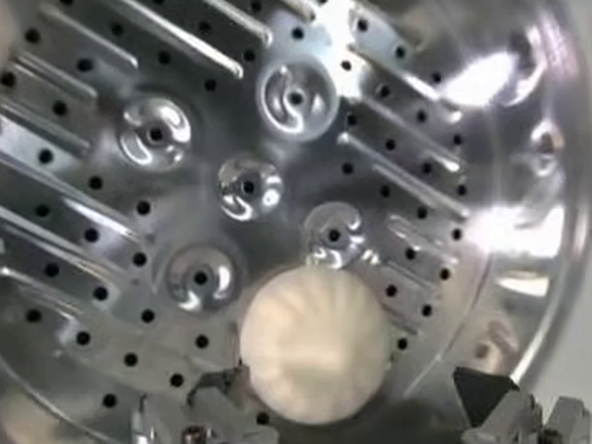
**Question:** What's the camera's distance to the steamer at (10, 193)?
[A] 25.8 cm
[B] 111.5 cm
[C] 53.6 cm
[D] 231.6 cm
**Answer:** [A] 25.8 cm

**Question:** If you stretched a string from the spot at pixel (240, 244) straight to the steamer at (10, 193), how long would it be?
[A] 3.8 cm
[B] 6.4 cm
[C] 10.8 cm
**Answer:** [C] 10.8 cm

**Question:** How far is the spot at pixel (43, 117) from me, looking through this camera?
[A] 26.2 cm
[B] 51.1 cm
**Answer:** [A] 26.2 cm

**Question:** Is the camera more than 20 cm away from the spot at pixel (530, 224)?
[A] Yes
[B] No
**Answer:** [A] Yes

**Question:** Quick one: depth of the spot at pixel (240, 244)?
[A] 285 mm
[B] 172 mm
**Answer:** [A] 285 mm

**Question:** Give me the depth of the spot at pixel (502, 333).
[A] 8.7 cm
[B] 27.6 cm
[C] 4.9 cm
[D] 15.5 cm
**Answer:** [B] 27.6 cm

